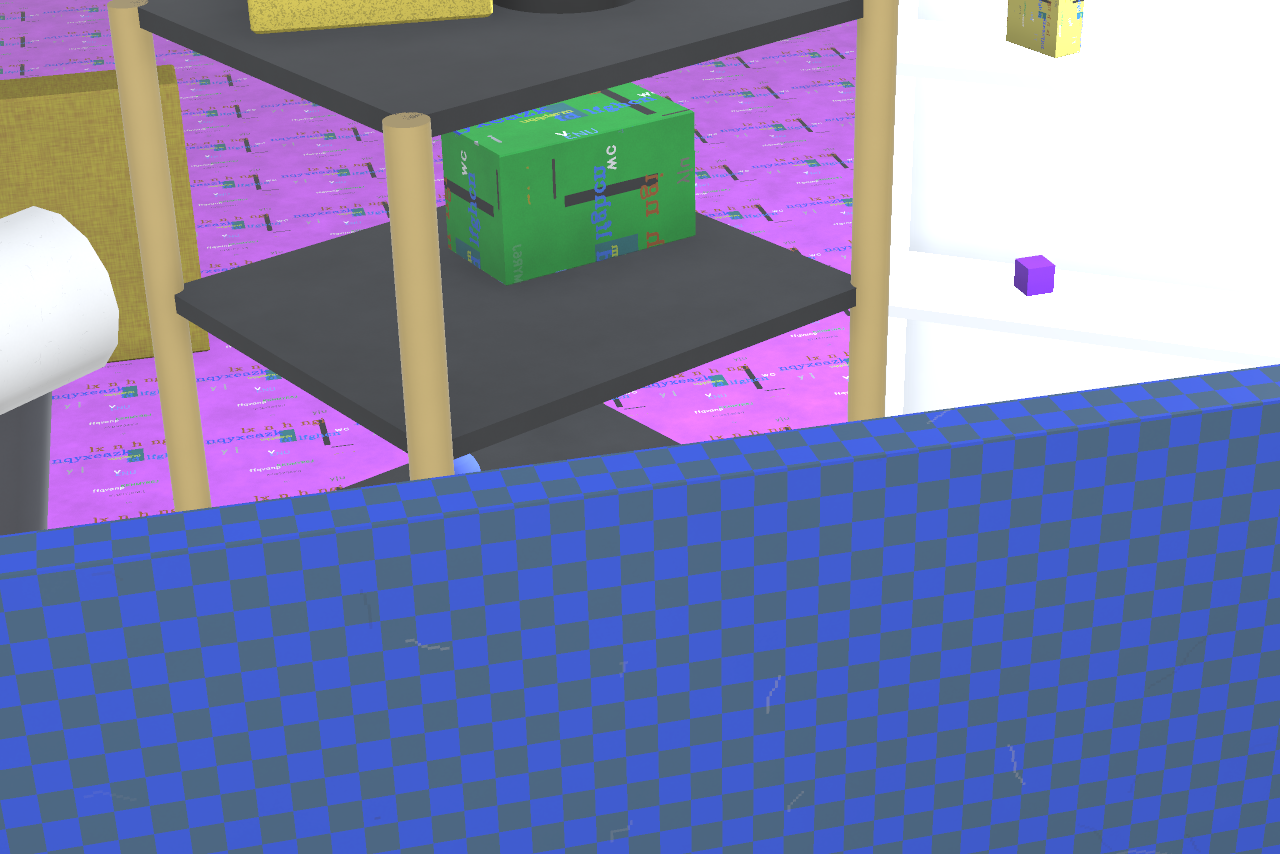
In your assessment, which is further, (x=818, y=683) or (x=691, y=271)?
(x=691, y=271)

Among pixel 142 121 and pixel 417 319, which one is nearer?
pixel 417 319

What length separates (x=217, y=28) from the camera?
1.035 metres

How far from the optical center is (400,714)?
0.552 m

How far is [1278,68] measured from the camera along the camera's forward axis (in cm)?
249.5

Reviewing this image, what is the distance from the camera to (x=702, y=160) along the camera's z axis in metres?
4.107

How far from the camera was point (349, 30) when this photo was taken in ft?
3.370

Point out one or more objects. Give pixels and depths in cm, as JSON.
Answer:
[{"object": "box", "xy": [570, 183], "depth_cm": 113.8}]

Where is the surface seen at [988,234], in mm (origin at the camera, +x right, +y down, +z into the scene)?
(446, -246, 2789)

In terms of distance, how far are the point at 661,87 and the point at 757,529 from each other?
4017 millimetres

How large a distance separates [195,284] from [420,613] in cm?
64.9

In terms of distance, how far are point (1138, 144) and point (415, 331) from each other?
6.193 feet

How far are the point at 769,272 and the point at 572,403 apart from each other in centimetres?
17.4

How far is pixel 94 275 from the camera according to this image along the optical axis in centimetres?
75.6

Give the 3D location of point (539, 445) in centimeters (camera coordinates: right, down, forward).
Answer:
(-6.1, 1.1, 131.4)

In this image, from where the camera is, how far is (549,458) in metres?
1.298

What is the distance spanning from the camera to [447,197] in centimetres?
117.2

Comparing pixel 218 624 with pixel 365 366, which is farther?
pixel 365 366
